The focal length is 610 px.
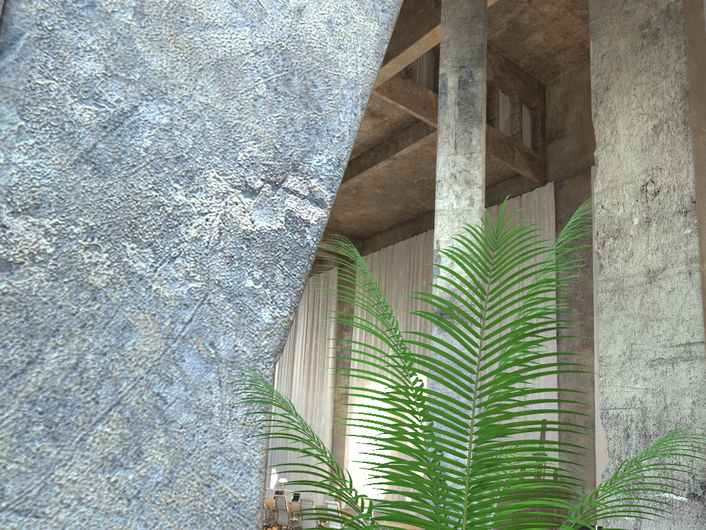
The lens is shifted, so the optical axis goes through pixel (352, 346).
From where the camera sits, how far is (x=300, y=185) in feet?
4.83

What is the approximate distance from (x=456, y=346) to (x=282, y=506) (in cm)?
923

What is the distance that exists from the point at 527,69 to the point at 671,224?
13255 millimetres

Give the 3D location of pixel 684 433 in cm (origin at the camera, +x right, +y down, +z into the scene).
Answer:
(180, 47, 329)

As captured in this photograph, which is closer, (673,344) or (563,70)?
(673,344)

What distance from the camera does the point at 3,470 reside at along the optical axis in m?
1.02

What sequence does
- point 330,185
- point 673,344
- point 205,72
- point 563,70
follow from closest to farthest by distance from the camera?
point 205,72
point 330,185
point 673,344
point 563,70

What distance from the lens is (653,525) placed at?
131 inches

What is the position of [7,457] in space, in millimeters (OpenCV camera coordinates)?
(-582, 187, 1021)

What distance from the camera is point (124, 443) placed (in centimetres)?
114

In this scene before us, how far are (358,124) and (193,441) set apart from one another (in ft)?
3.09

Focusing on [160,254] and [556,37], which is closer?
[160,254]

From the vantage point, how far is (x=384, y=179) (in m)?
16.4

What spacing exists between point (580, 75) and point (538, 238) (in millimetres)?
4091

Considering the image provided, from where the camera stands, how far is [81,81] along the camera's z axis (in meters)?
1.18

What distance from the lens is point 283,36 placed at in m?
1.50

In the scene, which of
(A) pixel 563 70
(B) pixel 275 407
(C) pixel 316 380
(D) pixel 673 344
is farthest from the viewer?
(B) pixel 275 407

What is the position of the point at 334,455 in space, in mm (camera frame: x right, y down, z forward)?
(-602, 3561, 19973)

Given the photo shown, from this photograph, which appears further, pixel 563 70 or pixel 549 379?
pixel 563 70

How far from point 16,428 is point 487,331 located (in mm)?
15022

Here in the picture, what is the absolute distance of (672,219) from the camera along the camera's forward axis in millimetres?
3547

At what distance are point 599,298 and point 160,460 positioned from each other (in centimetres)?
333

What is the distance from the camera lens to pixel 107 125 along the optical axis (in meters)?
1.20
